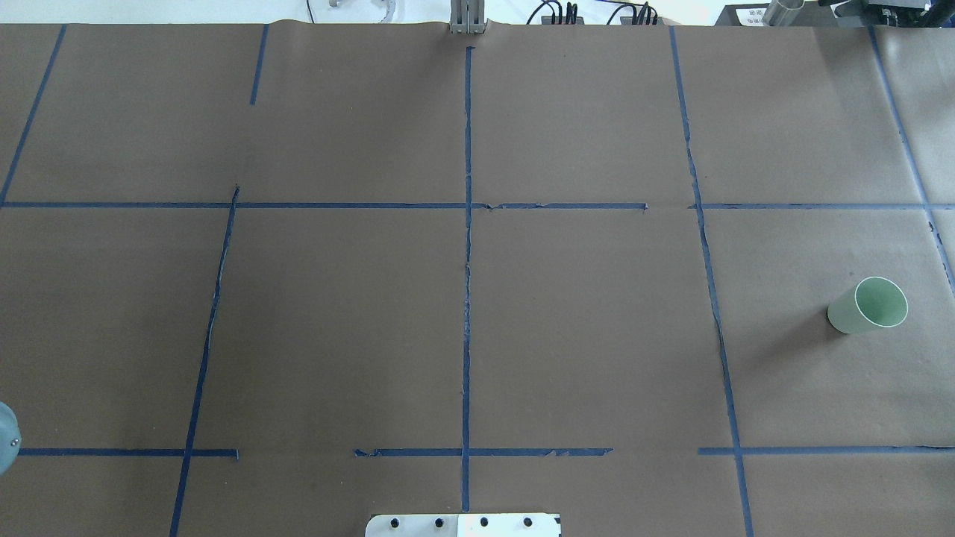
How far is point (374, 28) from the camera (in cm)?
102.8
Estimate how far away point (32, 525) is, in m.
0.710
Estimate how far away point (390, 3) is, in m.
1.176
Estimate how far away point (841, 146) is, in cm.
94.0
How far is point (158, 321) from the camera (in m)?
0.821
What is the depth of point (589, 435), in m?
0.764
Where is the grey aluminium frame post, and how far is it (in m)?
(466, 16), 0.994 m
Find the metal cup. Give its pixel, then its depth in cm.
(780, 13), 107.6 cm
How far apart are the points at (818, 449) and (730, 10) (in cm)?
87.9
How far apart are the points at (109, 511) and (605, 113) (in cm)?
100.2
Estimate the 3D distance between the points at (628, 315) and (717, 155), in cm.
35.3
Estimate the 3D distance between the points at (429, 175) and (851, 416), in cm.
76.4
